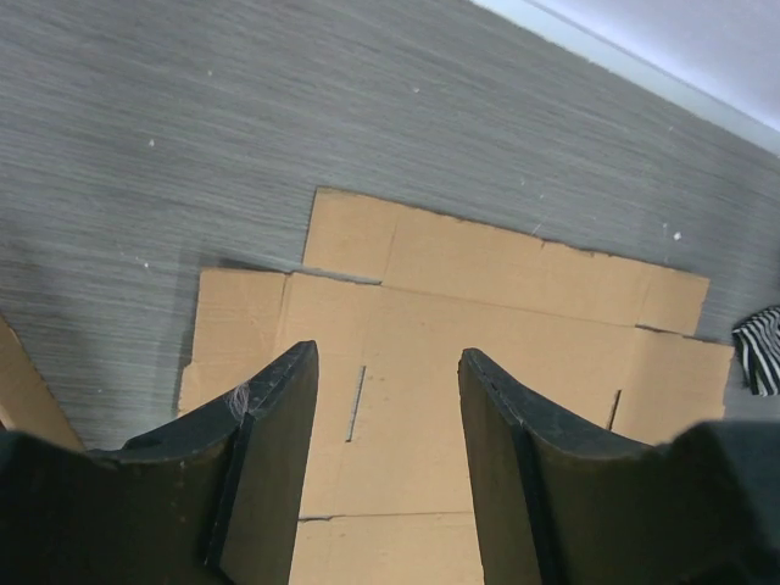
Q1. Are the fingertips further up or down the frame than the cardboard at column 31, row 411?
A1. Up.

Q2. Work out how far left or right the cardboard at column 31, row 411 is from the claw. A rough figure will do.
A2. Left: 187 millimetres.

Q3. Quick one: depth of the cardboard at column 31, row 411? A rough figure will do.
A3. 248 millimetres.

